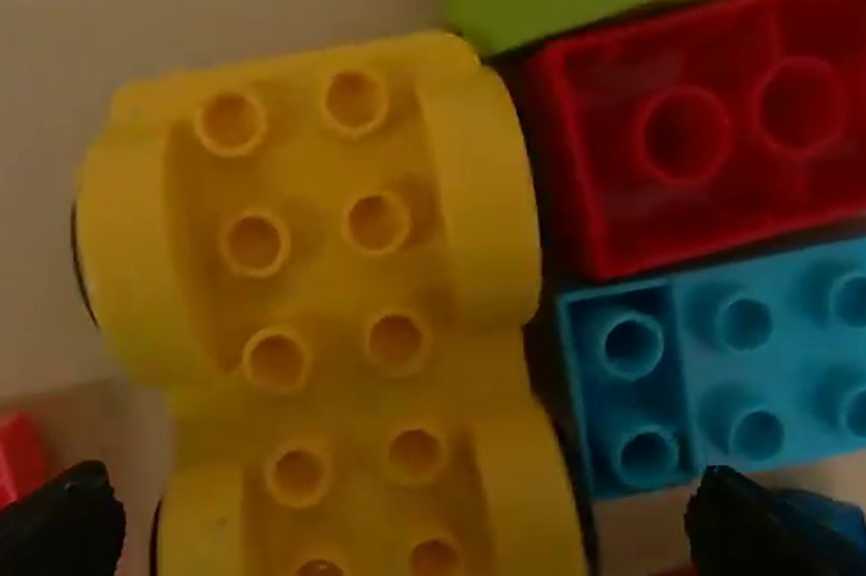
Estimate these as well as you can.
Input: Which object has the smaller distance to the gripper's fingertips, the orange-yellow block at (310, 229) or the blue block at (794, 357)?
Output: orange-yellow block
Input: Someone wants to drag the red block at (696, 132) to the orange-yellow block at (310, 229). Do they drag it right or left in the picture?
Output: left
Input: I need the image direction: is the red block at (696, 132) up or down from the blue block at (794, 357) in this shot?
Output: up
